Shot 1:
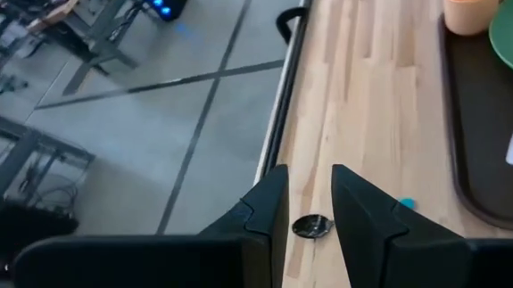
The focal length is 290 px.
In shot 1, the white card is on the right.
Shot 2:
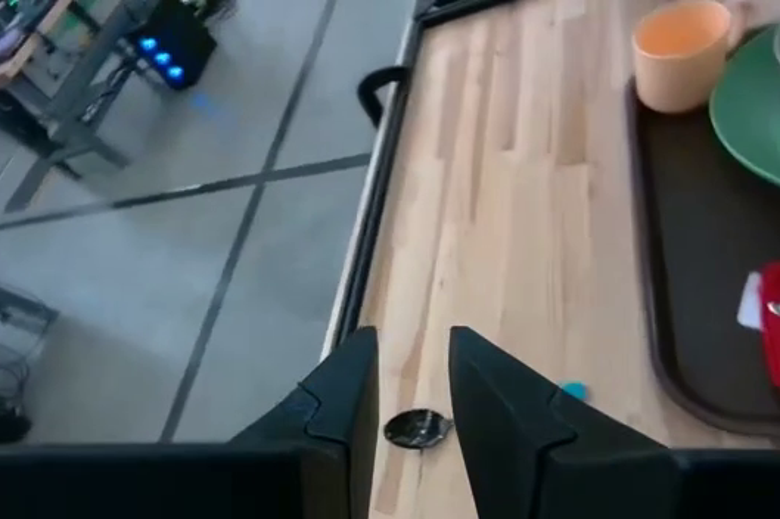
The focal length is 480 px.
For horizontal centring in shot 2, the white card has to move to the left.
